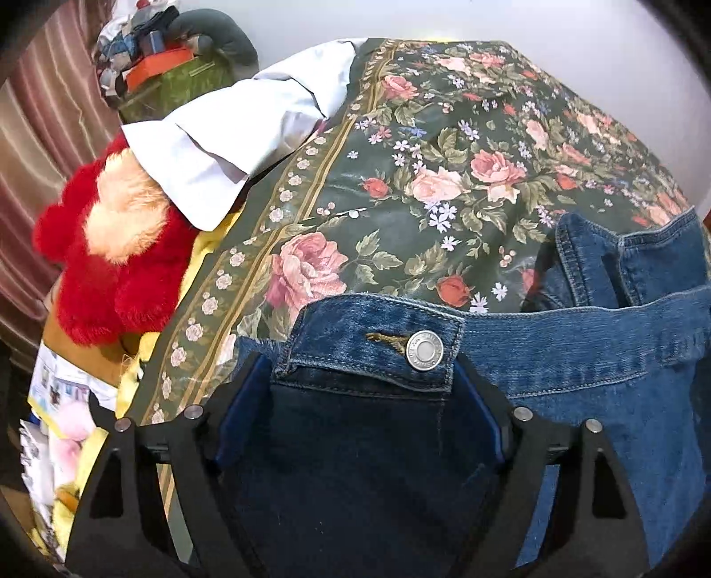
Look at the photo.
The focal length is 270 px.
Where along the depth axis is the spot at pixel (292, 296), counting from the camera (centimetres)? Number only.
14.2
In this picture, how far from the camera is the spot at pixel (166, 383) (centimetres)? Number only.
11.0
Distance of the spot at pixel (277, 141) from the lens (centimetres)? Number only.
24.9
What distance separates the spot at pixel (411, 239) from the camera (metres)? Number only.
0.166
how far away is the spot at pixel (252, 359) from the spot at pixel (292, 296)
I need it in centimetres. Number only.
4.9
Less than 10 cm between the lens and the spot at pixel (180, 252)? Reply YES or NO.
NO
